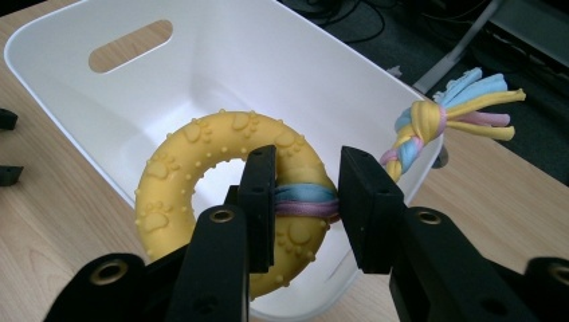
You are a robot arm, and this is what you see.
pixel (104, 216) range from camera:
0.278 meters
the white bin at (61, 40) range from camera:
0.206 meters
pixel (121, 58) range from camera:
0.381 meters
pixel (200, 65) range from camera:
0.322 meters
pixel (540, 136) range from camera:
1.377 meters
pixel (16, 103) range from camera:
0.327 meters
